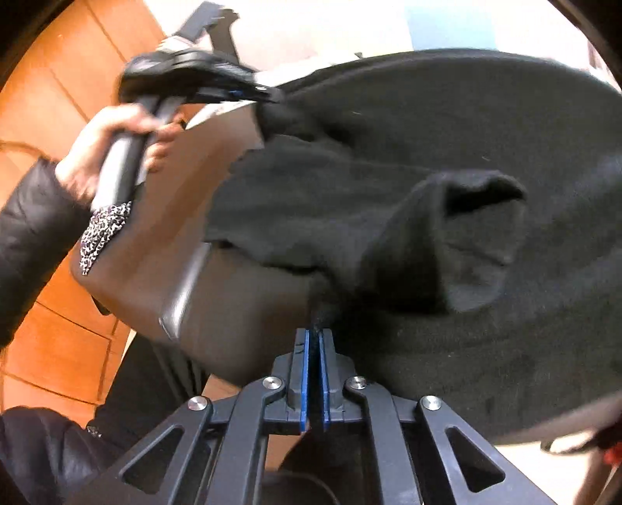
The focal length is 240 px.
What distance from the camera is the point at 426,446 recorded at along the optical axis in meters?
0.051

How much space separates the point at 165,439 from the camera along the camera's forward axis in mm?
46

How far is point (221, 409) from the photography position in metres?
0.062

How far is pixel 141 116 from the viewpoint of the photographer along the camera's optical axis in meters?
0.115

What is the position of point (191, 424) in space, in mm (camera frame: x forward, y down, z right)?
(50, 42, -33)

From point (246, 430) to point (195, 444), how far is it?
15 millimetres

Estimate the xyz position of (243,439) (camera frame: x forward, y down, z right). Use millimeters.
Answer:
(49, 43, -17)

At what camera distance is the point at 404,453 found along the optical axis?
0.044 meters

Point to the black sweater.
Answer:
(447, 218)

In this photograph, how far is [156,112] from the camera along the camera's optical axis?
0.432 ft

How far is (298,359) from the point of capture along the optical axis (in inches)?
3.45

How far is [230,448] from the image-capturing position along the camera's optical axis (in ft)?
0.148
